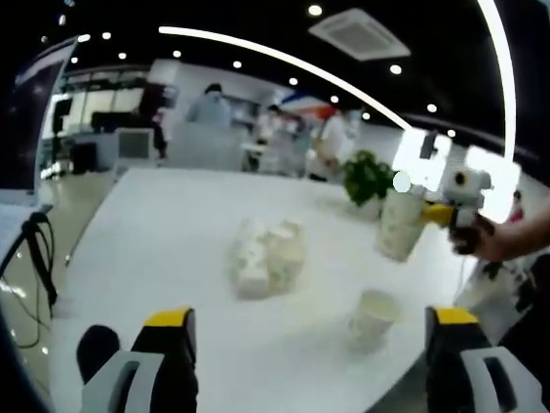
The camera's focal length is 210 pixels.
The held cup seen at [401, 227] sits 21.7 cm from the camera.
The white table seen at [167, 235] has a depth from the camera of 44.4 cm.
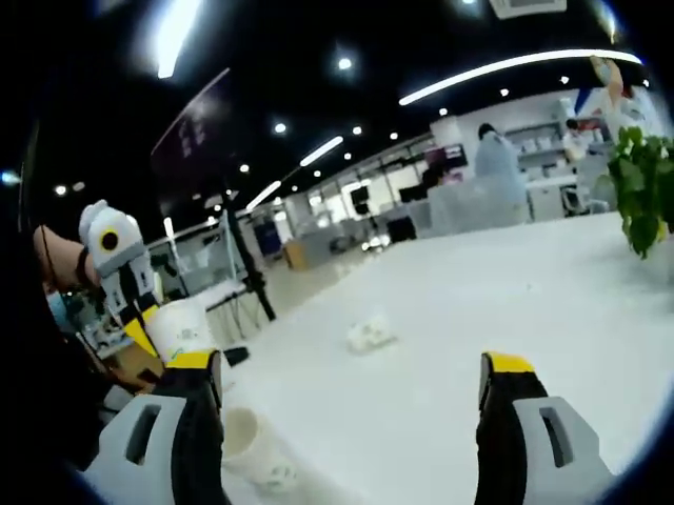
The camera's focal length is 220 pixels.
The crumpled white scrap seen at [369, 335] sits 38.2 cm from the camera.
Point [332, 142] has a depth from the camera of 425.9 cm.
